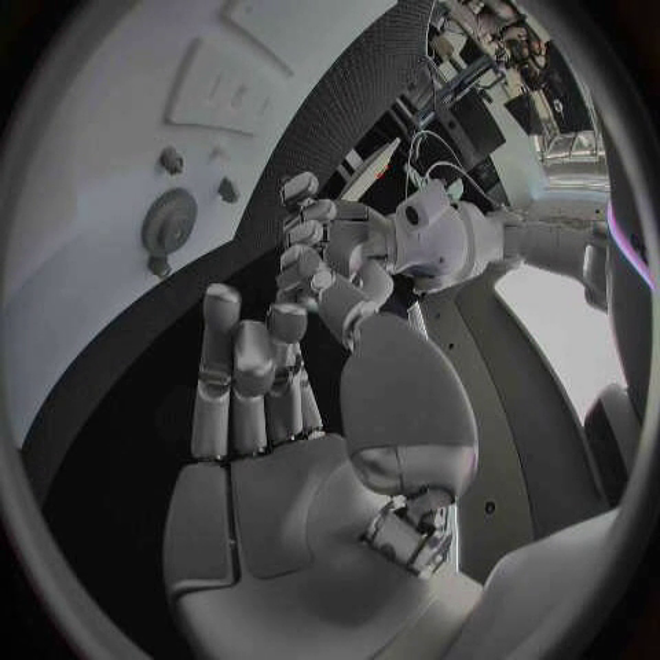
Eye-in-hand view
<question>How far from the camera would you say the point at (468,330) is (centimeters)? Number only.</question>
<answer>170</answer>
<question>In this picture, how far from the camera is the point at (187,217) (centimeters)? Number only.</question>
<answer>13</answer>
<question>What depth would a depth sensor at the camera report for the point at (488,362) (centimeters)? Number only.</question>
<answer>124</answer>
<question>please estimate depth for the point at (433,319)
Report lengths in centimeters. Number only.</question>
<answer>227</answer>
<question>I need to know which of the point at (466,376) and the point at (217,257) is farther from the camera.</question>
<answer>point at (466,376)</answer>
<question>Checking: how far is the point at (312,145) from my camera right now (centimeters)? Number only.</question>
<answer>28</answer>
